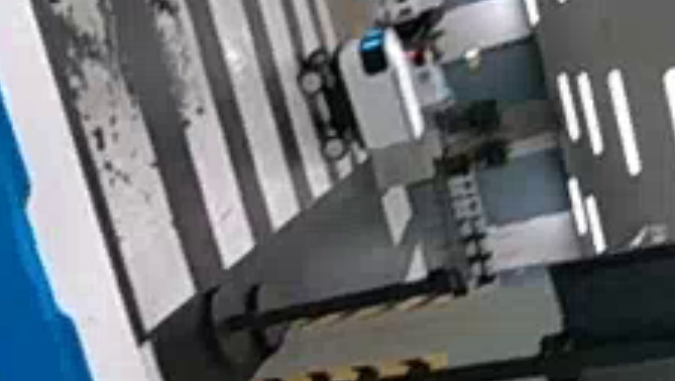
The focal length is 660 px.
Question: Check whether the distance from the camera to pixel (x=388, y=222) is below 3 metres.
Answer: no

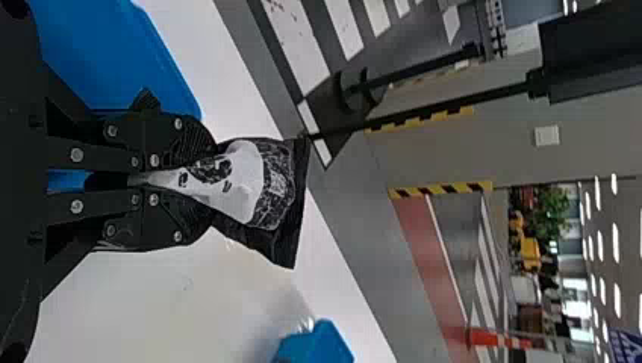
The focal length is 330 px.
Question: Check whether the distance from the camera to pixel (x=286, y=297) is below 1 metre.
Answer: yes

